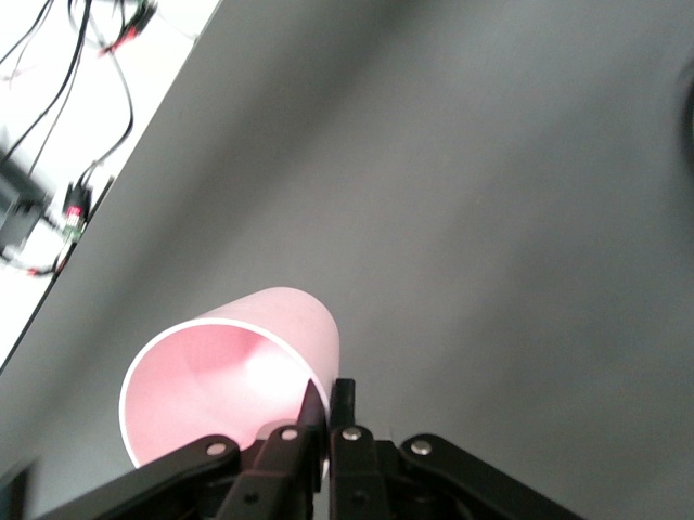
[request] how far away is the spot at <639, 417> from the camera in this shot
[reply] 52.2 centimetres.
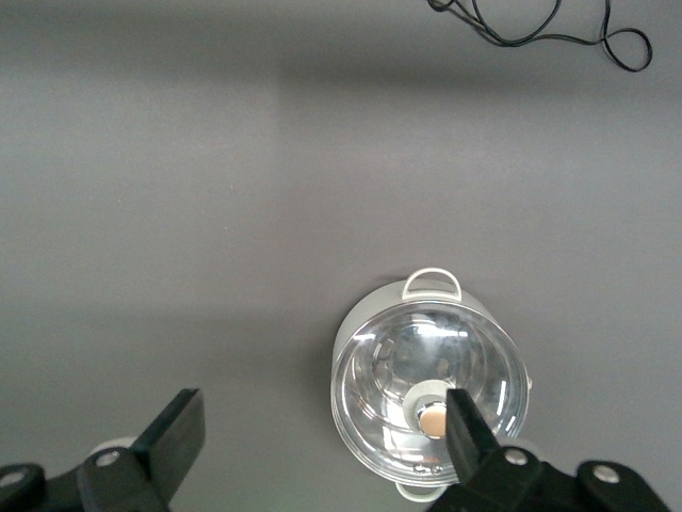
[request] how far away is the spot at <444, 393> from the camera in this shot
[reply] 45.5 centimetres.
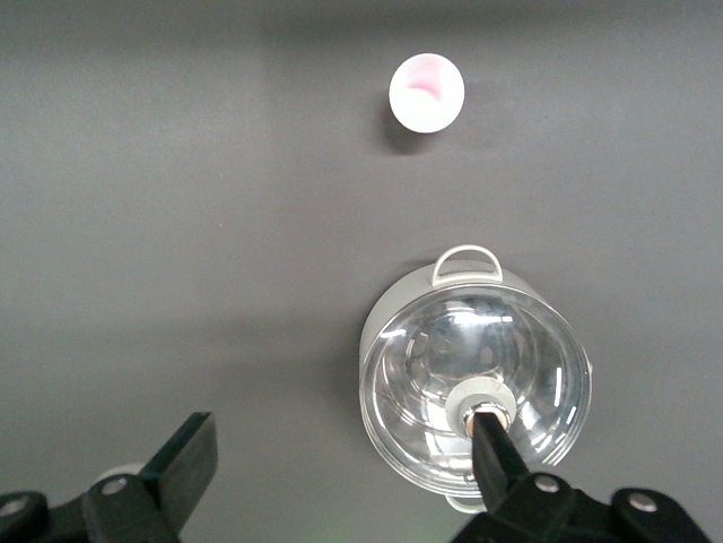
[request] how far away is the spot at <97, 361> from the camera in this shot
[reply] 59.7 centimetres.
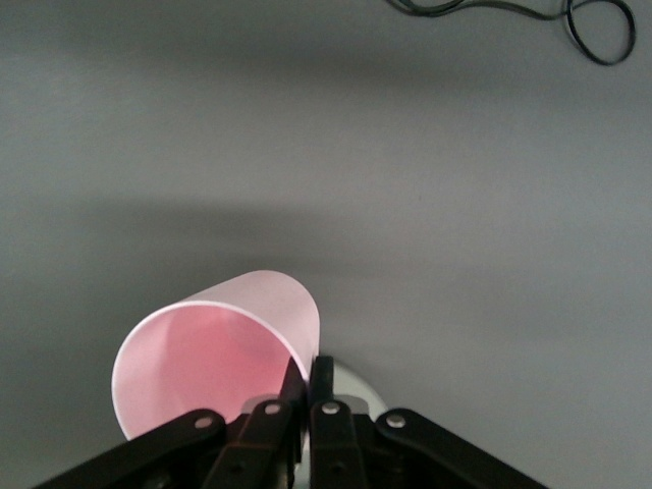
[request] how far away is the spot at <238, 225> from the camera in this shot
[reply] 39.4 centimetres.
